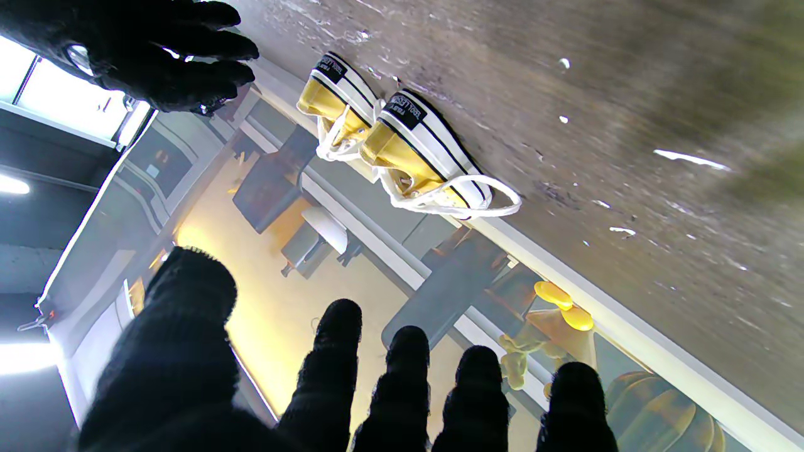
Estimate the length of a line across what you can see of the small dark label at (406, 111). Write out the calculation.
Real span: about 3.2 cm
Opposite edges: (391, 99), (420, 122)
Span in pixels = sqrt((420 - 391)^2 + (122 - 99)^2) = 37 px
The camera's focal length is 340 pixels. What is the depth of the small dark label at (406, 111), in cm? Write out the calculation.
Distance from the camera = focal length * real span / span in pixels = 340 * 3.2 / 37 = 29.4 cm
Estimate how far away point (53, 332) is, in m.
1.050
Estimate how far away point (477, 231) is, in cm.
56.3
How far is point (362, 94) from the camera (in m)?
0.370
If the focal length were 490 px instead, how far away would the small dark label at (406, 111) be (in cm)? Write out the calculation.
Distance from the camera = focal length * real span / span in pixels = 490 * 3.2 / 37 = 42.4 cm
